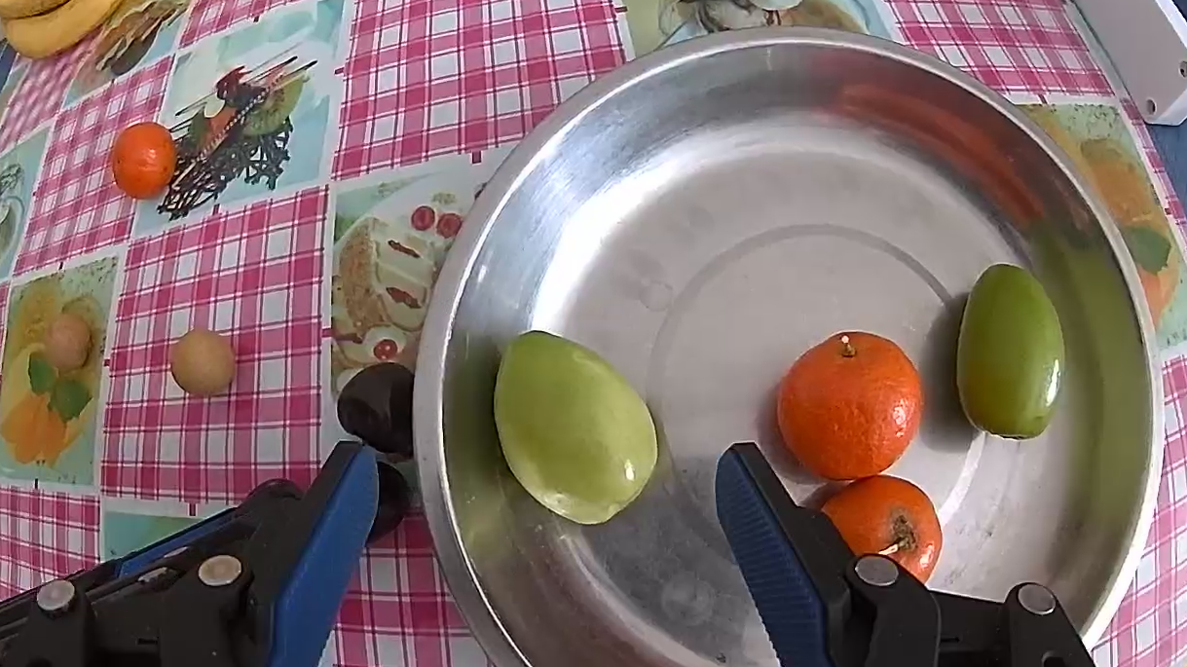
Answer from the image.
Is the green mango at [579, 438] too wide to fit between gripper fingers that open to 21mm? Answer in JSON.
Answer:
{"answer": true}
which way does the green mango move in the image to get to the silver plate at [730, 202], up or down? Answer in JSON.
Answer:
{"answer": "up"}
